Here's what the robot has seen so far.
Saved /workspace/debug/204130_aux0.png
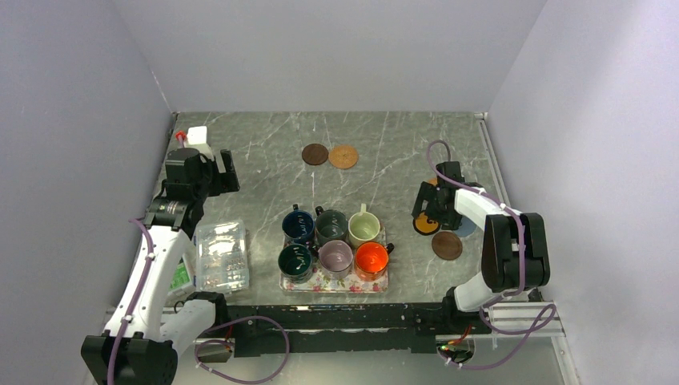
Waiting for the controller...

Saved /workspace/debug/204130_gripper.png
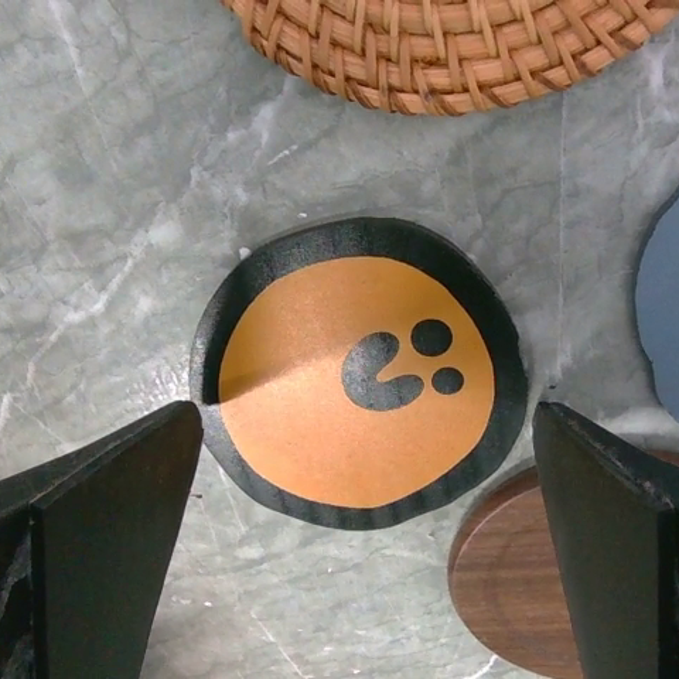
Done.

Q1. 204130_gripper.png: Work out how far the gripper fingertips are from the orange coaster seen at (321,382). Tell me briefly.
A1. 1.3 cm, roughly.

